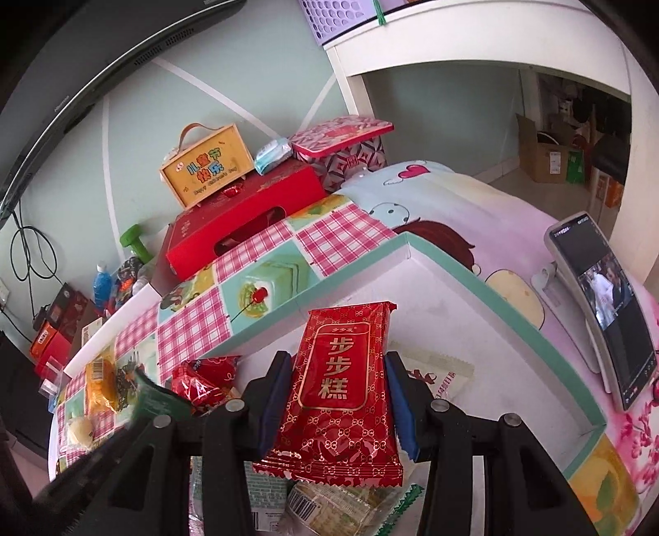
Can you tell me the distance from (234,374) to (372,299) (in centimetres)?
14.9

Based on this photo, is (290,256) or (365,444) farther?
(290,256)

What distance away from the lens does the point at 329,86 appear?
1.814ft

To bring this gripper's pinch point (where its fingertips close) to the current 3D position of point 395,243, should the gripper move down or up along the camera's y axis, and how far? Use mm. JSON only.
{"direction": "up", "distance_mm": 80}

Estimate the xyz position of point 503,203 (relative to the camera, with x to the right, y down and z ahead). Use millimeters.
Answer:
(213, -109, 251)

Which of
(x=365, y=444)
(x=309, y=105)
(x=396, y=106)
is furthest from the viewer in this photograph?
(x=396, y=106)

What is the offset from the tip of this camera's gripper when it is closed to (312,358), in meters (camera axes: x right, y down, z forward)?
(-0.012, -0.002, -0.003)

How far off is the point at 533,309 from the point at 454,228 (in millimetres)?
125

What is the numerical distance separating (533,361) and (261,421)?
0.169 m

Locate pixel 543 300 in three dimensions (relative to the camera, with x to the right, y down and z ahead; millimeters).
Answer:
(182, 9, 165)

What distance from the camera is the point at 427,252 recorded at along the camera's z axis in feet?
0.699

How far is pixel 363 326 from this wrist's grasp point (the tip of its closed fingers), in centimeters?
2.5

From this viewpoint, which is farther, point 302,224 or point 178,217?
point 178,217

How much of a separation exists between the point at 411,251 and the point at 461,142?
95.3 cm

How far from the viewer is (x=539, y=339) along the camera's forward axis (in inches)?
4.76

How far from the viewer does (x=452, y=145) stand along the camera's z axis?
2.700 feet

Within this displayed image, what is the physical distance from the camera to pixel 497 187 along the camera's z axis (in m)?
1.002

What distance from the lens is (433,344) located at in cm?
17.6

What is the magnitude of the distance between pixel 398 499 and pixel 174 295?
15.53 inches

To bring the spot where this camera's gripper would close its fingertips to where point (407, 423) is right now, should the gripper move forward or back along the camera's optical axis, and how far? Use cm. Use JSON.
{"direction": "back", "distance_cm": 5.2}

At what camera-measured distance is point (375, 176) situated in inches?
15.43

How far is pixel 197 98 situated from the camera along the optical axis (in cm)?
43.3

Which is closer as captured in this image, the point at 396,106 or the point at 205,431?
the point at 205,431

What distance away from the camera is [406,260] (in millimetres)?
239

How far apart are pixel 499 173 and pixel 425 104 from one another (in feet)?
2.165

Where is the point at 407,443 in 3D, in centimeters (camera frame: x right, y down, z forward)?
(2.5, 5.1, 7.1)

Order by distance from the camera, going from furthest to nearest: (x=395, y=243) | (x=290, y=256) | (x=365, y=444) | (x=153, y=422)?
(x=290, y=256)
(x=395, y=243)
(x=365, y=444)
(x=153, y=422)
